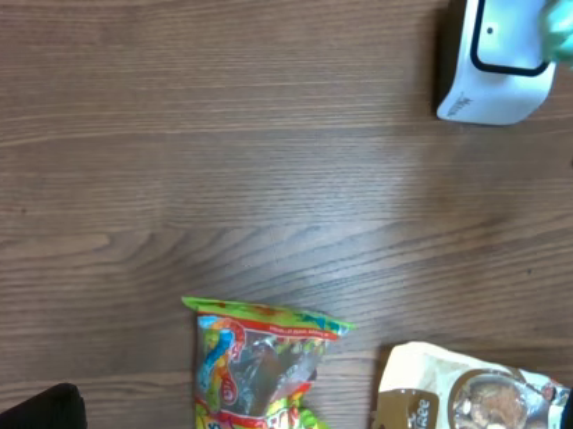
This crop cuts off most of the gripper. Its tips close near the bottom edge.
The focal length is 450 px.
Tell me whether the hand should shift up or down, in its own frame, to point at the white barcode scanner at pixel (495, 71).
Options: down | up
up
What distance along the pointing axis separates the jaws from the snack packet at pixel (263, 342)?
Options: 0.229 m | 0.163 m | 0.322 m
0.229 m
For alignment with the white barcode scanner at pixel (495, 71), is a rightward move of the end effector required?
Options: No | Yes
Yes
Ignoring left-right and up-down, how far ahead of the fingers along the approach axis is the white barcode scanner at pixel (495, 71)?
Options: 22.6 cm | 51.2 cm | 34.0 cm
34.0 cm
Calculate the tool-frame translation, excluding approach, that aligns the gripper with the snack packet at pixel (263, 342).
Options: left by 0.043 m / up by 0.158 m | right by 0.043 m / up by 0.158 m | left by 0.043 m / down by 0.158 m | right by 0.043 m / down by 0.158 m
left by 0.043 m / down by 0.158 m
